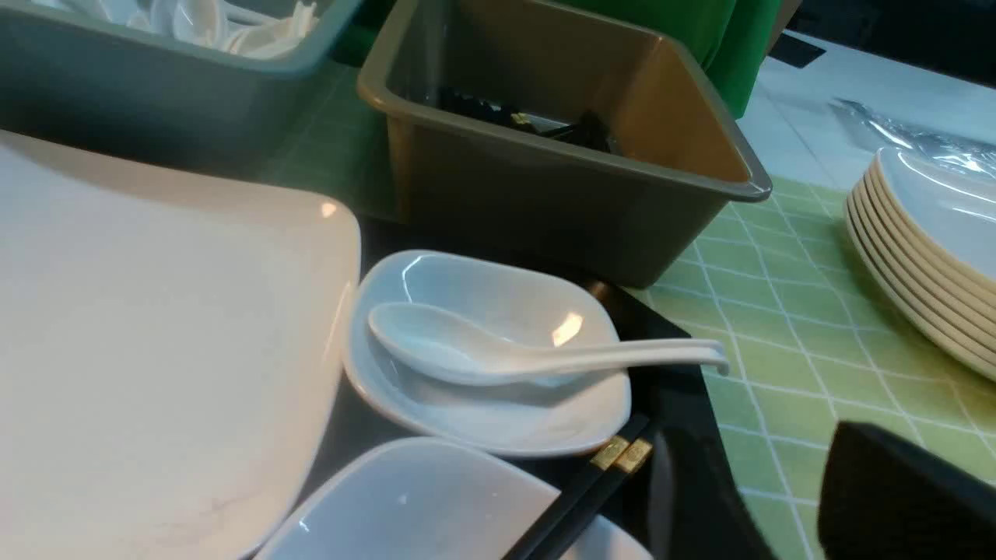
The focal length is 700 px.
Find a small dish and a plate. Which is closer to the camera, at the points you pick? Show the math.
Small dish: at (426, 500), depth ~ 25.2 cm
Plate: at (181, 273), depth ~ 33.6 cm
Depths: 25.2 < 33.6
Closer: small dish
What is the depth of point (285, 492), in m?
0.241
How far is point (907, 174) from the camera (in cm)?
60.7
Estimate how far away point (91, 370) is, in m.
0.280
